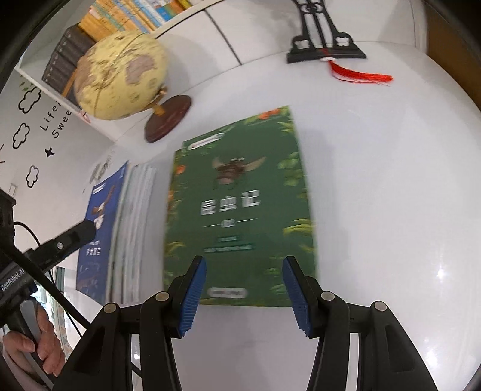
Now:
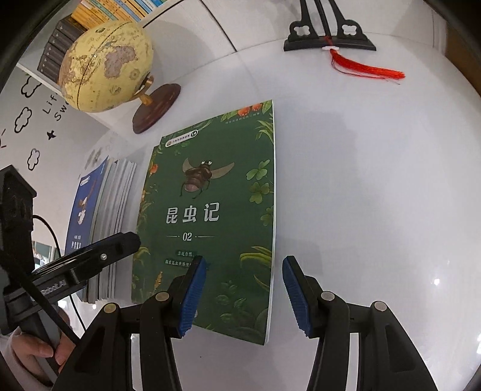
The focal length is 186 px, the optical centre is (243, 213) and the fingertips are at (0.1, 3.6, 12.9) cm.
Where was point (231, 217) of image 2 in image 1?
[270, 199]
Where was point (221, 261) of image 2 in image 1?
[265, 238]
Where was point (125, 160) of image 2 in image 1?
[145, 165]
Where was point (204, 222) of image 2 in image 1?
[244, 207]
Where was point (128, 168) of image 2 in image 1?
[148, 172]
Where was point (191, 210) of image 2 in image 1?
[229, 200]
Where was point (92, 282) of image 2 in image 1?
[116, 283]
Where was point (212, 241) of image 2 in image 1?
[255, 222]
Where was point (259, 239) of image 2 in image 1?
[300, 214]
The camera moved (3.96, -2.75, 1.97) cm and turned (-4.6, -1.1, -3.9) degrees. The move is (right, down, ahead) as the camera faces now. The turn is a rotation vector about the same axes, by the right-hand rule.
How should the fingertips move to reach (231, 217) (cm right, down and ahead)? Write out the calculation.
Same point in image 1: (270, 199)
Lens distortion: small
With the camera's turn undone = (270, 199) rotated by (4.6, 1.1, 3.9) degrees = (275, 186)
Disparity in x = 275 − 231 = 44 px
Pixels from centre = 275 − 243 = 32 px
Depth = (focal length × move right − pixels from centre × move ahead) / disparity = (186 × 3.96 − 32 × 1.97) / 44 = (736.56 − 63.04) / 44 = 673.52 / 44 = 15.3 cm
Right of the camera = (x − centre x) × depth / focal length = (231 − 243) × 15.3 / 186 = -1.0 cm
Down from the camera = (y − centre y) × depth / focal length = (217 − 213) × 15.3 / 186 = 0.3 cm
From the fingertips = (right, down, depth) − fingertips = (-1.0, 0.3, 15.3) − (0.1, 3.6, 12.9) = (-1.1, -3.3, 2.4) cm
Would closing now pinch that exact spot? no
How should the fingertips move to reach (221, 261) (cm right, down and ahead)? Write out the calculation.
Same point in image 1: (265, 238)
Lens distortion: small
With the camera's turn undone = (265, 238) rotated by (4.6, 1.1, 3.9) degrees = (267, 225)
Disparity in x = 267 − 221 = 46 px
Pixels from centre = 267 − 243 = 24 px
Depth = (focal length × move right − pixels from centre × move ahead) / disparity = (186 × 3.96 − 24 × 1.97) / 46 = (736.56 − 47.28) / 46 = 689.28 / 46 = 15.0 cm
Right of the camera = (x − centre x) × depth / focal length = (221 − 243) × 15.0 / 186 = -1.8 cm
Down from the camera = (y − centre y) × depth / focal length = (261 − 213) × 15.0 / 186 = 3.9 cm
From the fingertips = (right, down, depth) − fingertips = (-1.8, 3.9, 15.0) − (0.1, 3.6, 12.9) = (-1.9, 0.3, 2.1) cm
Would closing now pinch that exact spot? no
